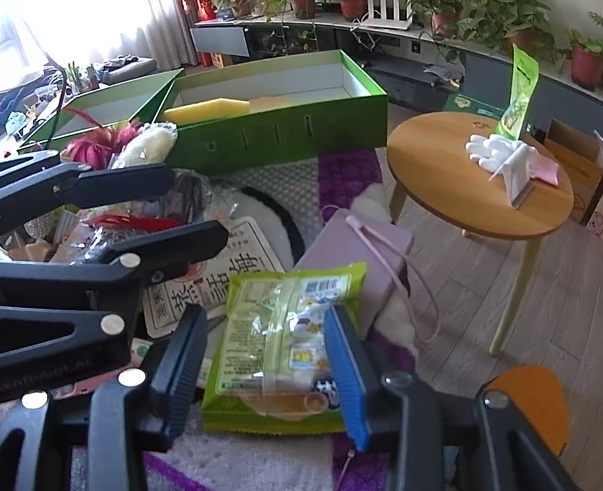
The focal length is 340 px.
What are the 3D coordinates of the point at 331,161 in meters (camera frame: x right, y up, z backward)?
(0.035, 0.094, -0.371)

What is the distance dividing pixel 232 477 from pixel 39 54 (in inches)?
113.58

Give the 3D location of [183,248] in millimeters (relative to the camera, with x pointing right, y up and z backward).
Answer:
(-45, -1, -123)

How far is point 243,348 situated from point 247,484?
8.9 centimetres

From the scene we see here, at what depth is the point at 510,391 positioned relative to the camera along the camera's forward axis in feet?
1.404

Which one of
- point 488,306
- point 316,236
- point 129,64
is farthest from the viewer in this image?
point 129,64

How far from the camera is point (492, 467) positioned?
0.050 m

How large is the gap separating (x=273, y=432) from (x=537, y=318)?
0.875 metres

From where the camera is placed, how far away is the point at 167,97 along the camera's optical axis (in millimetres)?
421

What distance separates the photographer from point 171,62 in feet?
7.902

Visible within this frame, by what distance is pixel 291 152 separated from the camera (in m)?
0.373

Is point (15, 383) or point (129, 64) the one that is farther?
point (129, 64)

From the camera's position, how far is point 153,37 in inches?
85.88

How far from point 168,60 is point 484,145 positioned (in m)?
2.721

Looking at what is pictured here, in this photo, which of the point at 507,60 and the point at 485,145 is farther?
the point at 507,60

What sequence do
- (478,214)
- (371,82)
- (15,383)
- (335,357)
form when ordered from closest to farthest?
(15,383), (335,357), (371,82), (478,214)

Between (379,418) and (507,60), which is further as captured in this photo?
(507,60)

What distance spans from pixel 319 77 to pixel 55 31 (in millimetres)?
2549

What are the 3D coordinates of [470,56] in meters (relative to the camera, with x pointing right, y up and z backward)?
(0.685, 0.716, -1.047)

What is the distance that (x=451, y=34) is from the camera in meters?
1.082

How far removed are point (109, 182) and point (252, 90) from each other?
1.395 ft

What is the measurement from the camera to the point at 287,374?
0.597ft

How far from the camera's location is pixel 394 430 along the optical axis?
0.068 metres
